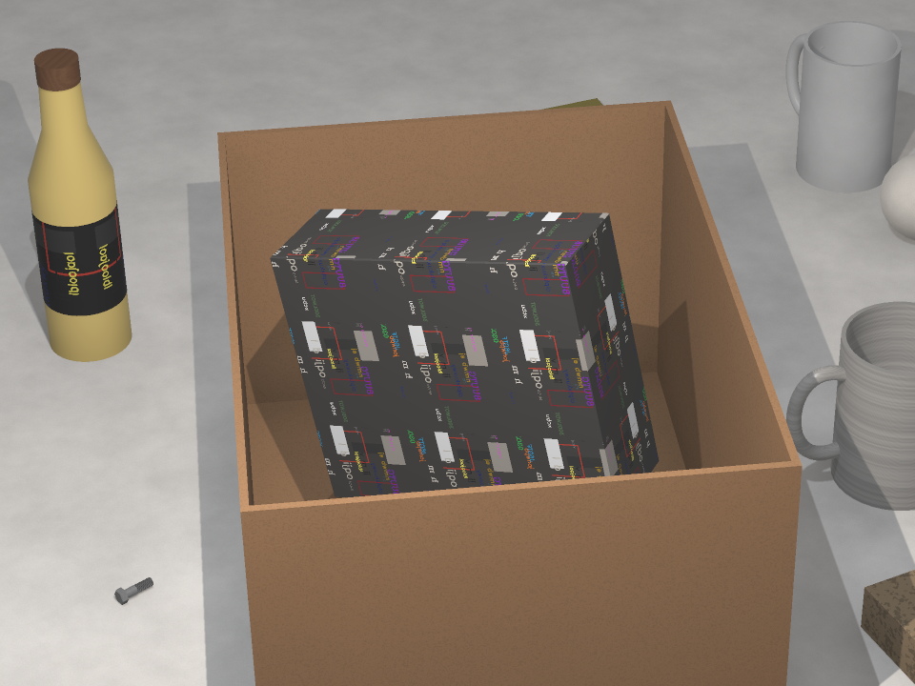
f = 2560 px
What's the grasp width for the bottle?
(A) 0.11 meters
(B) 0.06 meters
B
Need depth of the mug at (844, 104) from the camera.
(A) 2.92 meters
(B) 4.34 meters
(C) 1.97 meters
C
